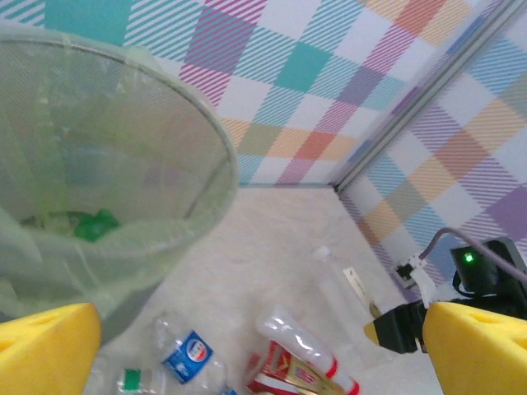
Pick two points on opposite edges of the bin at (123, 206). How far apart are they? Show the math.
True size ~ 34.1 cm
Edge pixels: (118, 48), (118, 332)
Apparent size = 332 - 48 = 284 px
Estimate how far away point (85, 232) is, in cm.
47.3
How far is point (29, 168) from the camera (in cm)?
39.4
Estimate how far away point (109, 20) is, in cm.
39.6
